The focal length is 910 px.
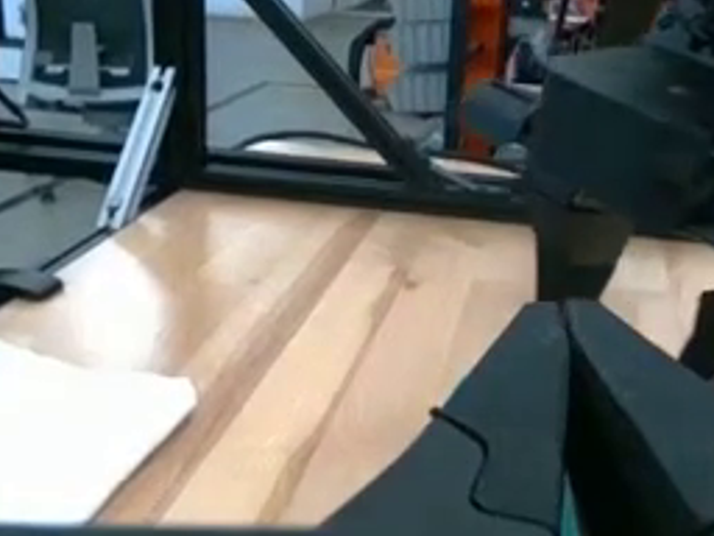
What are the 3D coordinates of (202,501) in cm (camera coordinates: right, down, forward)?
(-6.5, 9.9, 41.1)

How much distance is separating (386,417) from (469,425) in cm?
40.9

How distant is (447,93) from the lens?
8.881 feet

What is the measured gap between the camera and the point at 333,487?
0.42 meters

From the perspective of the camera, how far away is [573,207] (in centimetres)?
31.0

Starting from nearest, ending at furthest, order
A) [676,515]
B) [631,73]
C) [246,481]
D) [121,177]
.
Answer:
1. [676,515]
2. [631,73]
3. [246,481]
4. [121,177]

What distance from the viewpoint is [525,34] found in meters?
2.55

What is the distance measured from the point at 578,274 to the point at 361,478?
155mm

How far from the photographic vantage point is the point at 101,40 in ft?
10.29

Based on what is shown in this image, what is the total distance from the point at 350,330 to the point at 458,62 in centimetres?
220.8

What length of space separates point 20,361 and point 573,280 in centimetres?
30.2

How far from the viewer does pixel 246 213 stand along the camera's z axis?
2.510ft

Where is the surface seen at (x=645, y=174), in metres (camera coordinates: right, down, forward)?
(0.080, -0.026, 0.242)

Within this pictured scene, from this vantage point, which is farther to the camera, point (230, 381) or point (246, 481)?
point (230, 381)

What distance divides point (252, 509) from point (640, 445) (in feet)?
1.16

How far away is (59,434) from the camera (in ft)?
1.46

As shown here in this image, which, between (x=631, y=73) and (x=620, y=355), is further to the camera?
(x=631, y=73)

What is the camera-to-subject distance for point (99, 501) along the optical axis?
40.4 cm

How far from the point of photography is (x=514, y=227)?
0.75m

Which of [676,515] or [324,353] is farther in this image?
[324,353]

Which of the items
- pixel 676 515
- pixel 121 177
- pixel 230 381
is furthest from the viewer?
pixel 121 177

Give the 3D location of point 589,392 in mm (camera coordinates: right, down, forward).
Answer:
(21, 11, 82)

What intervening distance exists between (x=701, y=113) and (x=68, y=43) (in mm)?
3248
